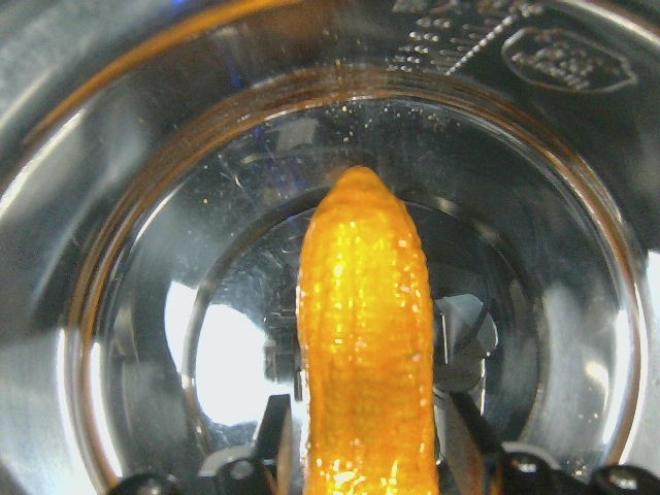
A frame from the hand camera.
Between pixel (x=343, y=188) and pixel (x=604, y=325), how far is it, in millimeters? Answer in JSON. Answer: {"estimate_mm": 109}
What depth does the camera see pixel (x=110, y=98) at, in millimeters? Answer in JSON. Answer: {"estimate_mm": 109}
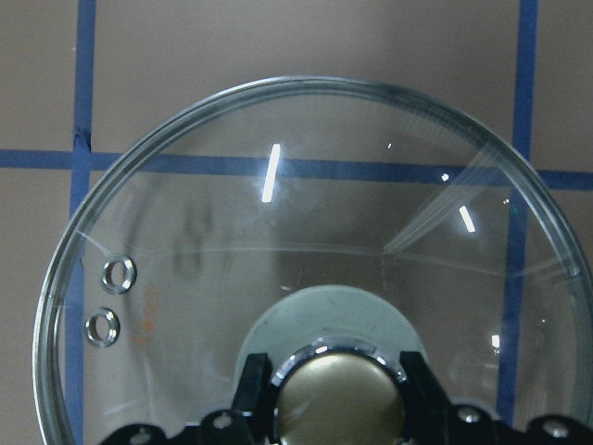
Between pixel (x=546, y=28) and pixel (x=417, y=63), how far is it, in millimeters? Answer in JSON. Answer: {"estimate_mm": 72}
What depth does the camera see pixel (x=467, y=29) at, in millimeters? Answer in JSON. Answer: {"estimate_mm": 229}
